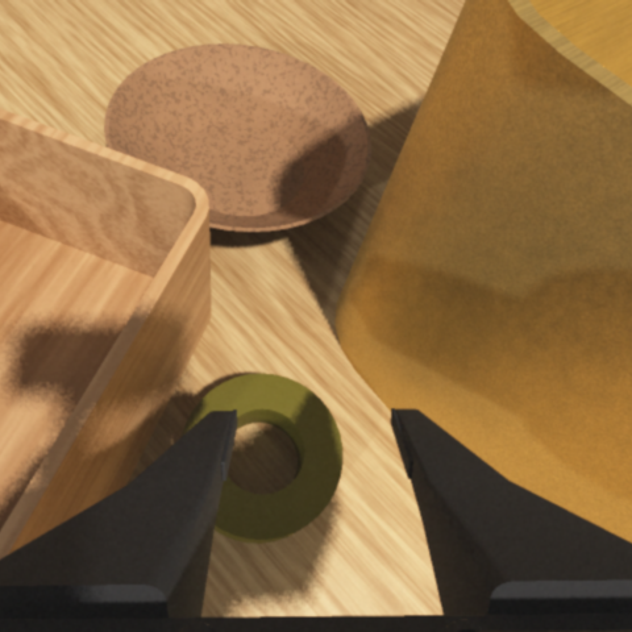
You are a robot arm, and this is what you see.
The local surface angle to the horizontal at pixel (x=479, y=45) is 90°.
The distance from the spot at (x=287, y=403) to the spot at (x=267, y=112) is 6.9 in.
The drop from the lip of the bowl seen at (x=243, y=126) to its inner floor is 1.1 in.
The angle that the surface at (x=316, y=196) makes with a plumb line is 48°.
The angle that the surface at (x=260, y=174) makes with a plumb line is 90°.
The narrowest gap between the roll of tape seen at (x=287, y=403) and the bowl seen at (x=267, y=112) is 2.4 in.
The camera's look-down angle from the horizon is 60°.
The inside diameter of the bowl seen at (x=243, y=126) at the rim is 5.0 in.
